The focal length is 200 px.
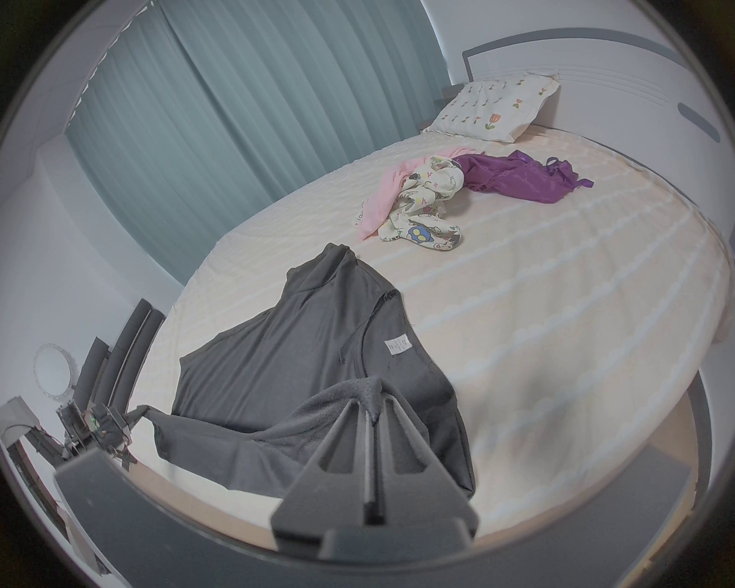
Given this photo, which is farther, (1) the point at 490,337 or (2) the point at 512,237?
(2) the point at 512,237

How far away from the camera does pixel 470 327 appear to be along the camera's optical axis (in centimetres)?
22.2

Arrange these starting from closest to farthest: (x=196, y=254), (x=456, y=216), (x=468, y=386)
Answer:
1. (x=468, y=386)
2. (x=456, y=216)
3. (x=196, y=254)

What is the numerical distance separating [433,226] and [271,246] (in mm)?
551

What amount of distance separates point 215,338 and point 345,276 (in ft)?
1.18

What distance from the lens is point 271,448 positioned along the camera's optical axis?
0.629 ft

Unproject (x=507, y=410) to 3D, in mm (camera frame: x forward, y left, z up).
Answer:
(148, -134, -110)

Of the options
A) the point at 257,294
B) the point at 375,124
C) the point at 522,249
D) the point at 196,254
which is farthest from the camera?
the point at 196,254

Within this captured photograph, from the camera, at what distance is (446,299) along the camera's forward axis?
0.851 ft

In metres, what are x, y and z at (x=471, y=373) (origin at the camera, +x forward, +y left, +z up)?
(0.188, -0.111, -0.085)

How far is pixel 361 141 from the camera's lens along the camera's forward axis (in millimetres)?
1249

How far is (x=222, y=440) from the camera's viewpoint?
0.21 meters

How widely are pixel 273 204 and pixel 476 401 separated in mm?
1392

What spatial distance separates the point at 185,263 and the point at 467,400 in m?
2.69

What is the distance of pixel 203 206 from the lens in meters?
1.36

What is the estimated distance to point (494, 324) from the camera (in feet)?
0.69

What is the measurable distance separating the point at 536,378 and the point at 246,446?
0.36 meters

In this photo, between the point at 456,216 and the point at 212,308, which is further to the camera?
the point at 212,308

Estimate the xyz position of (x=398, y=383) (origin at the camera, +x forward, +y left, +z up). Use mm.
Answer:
(213, -36, -102)

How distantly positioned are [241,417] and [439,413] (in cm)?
29.0

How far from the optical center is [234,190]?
1.34 m

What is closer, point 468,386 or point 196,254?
point 468,386

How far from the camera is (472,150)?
0.36 metres
